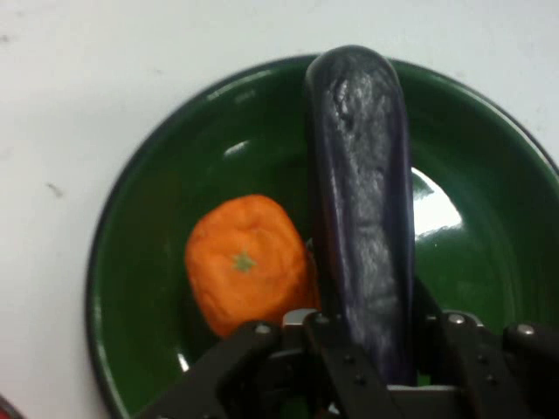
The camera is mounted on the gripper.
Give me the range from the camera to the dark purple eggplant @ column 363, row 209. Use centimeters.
I'd say 16.2 cm.

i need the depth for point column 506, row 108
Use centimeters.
I'd estimate 28.8 cm.

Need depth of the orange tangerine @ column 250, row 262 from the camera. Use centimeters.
Roughly 21.3 cm.

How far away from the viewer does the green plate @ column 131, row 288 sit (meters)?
It's roughly 0.241 m from the lens.

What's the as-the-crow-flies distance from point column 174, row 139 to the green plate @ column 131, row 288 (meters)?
Approximately 0.073 m.

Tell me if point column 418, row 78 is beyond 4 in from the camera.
yes

